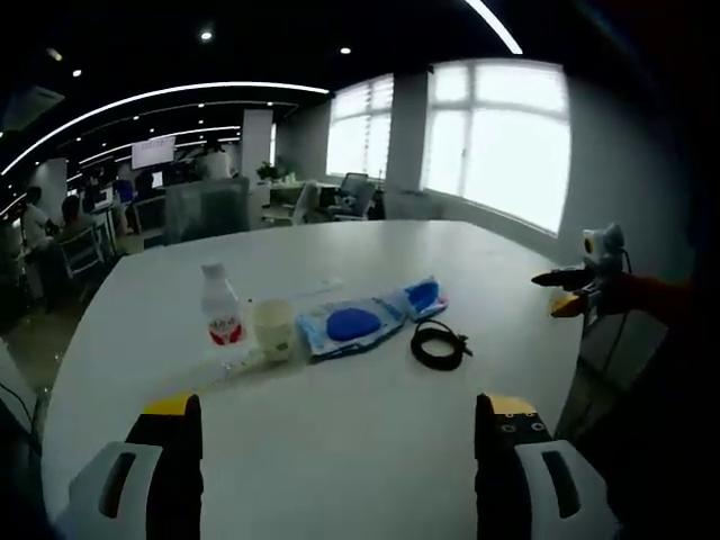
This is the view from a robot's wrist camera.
### If the paper cup and the blue packet at (421, 297) were accidentally swapped, on which side of the blue packet at (421, 297) would the paper cup then be, right or left?
right

### To get the blue packet at (421, 297) sliding away from the paper cup, which side of it do I hit, right or left, camera view?
left

### If an editor dragged the two together until they overlapped, respecting occlusion by depth, which of the thin white strip or the paper cup would stay fully visible?
the paper cup

